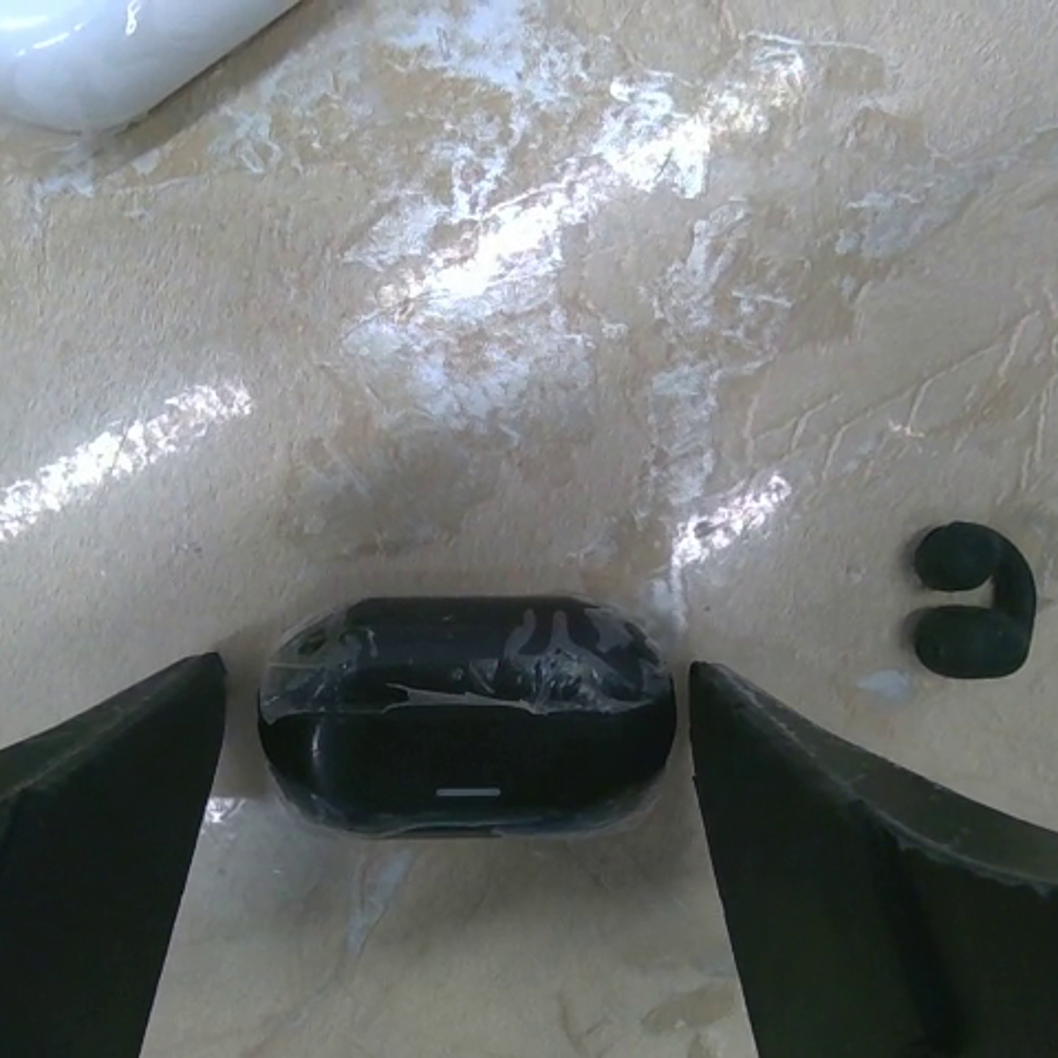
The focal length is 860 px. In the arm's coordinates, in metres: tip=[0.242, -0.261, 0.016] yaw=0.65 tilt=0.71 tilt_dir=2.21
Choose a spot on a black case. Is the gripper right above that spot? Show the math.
Black case: pixel (470, 715)
Going straight down, the gripper lands at: (453, 677)
Gap right in the picture: about 0.003 m
Gap up in the picture: about 0.000 m
Picture right, in the arm's axes = (cos(yaw), sin(yaw)) = (cos(0.65), sin(0.65)) = (0.796, 0.605)
Picture up, in the arm's axes = (-sin(yaw), cos(yaw)) = (-0.605, 0.796)
Move = gap right * picture right + gap up * picture up = 0.003 * (0.796, 0.605) + 0.000 * (-0.605, 0.796) = (0.002, 0.002) m
New position = tip + move = (0.242, -0.261) + (0.002, 0.002) = (0.244, -0.259) m
Length of the move = sqrt(0.002^2 + 0.002^2) = 0.003 m
Lined up (within 0.02 m)? 0.003 < 0.02, so yes
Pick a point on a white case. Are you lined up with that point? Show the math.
White case: pixel (93, 54)
Going straight down, the gripper lands at: (453, 677)
Gap right in the picture: about -0.049 m
Gap up in the picture: about 0.093 m
Picture right, in the arm's axes = (cos(yaw), sin(yaw)) = (cos(0.65), sin(0.65)) = (0.796, 0.605)
Picture up, in the arm's axes = (-sin(yaw), cos(yaw)) = (-0.605, 0.796)
Move = gap right * picture right + gap up * picture up = -0.049 * (0.796, 0.605) + 0.093 * (-0.605, 0.796) = (-0.095, 0.044) m
New position = tip + move = (0.242, -0.261) + (-0.095, 0.044) = (0.147, -0.217) m
Length of the move = sqrt((-0.095)^2 + 0.044^2) = 0.105 m
Lined up (within 0.02 m)? 0.105 >= 0.02, so no
